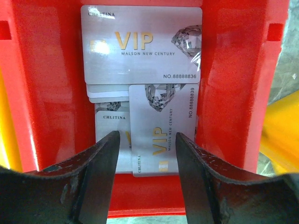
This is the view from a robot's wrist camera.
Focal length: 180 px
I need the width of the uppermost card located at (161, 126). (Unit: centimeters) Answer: I'd estimate 5.4 cm.
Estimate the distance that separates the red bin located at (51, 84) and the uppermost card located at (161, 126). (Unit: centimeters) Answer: Somewhere around 8.6 cm.
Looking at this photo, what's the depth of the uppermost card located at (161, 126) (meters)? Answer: Approximately 0.151 m.
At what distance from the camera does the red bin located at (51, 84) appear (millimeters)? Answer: Somewhere near 101 mm.
